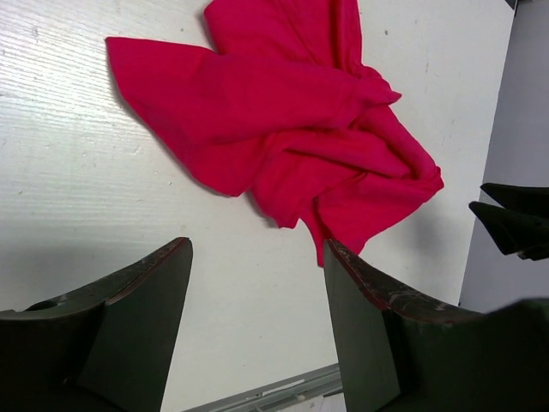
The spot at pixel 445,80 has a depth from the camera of 56 cm.
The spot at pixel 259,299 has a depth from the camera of 40 cm.
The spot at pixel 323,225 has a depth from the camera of 43 cm.
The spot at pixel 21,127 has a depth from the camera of 24 cm.
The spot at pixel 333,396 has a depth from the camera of 50 cm.
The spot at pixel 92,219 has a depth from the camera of 28 cm.
